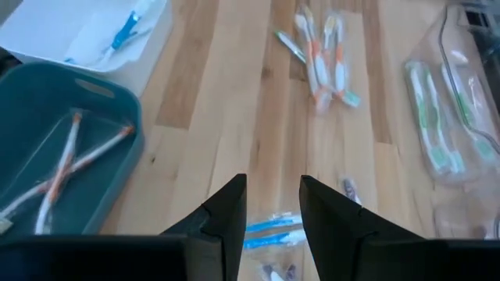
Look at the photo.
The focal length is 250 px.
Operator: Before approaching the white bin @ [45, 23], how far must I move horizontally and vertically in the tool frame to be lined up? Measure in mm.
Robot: left: 269 millimetres, up: 84 millimetres
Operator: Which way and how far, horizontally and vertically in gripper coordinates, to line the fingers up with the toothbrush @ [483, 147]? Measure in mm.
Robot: right: 348 millimetres, down: 89 millimetres
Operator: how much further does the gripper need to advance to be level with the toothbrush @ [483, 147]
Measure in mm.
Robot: approximately 263 millimetres
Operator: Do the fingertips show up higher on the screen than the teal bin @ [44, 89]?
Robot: no
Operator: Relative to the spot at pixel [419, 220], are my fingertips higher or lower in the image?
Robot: higher
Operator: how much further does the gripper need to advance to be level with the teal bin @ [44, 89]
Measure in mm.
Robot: approximately 192 millimetres
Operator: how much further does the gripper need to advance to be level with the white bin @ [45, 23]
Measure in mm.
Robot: approximately 254 millimetres
